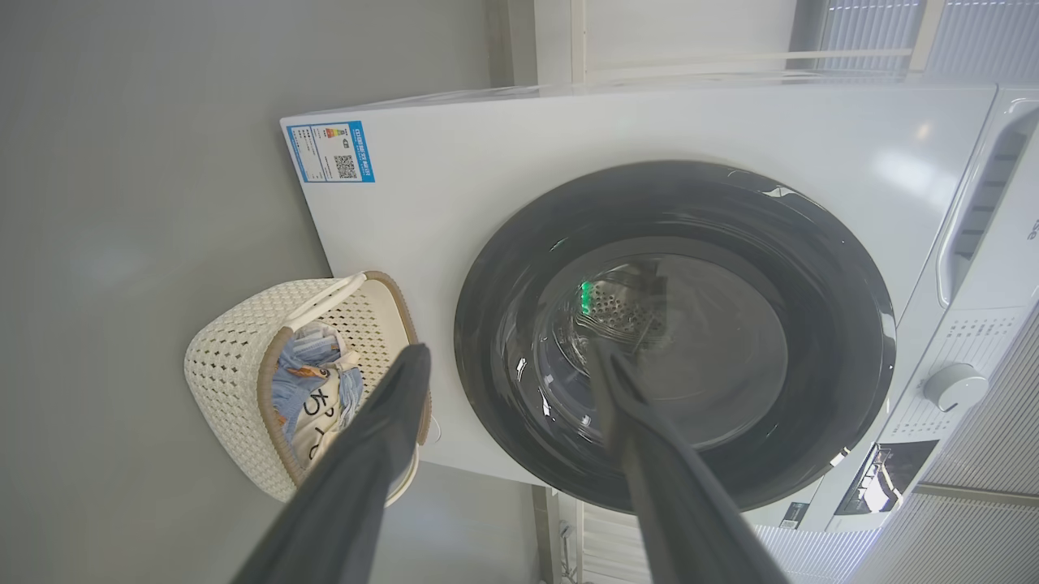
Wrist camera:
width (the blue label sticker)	0.063 metres
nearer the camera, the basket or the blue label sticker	the basket
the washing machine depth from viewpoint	0.344 metres
